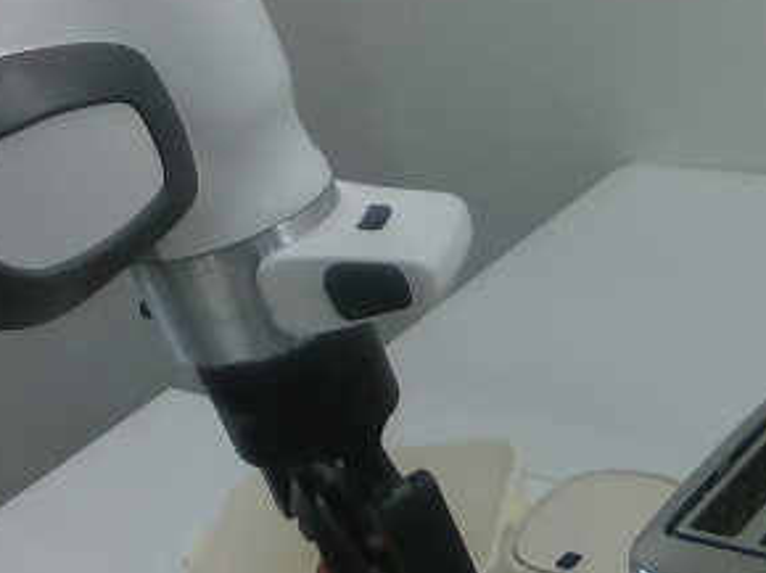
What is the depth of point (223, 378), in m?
0.65
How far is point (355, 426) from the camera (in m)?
0.65
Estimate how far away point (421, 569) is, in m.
0.65
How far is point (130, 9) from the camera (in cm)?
55.0
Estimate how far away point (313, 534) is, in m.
0.75
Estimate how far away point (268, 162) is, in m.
0.60
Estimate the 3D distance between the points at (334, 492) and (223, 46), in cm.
19.5
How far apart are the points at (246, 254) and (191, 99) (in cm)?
6.1
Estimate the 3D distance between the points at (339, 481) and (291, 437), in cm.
3.2
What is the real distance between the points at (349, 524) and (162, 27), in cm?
21.9
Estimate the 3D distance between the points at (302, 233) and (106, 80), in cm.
9.8
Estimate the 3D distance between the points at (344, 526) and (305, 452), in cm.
4.2
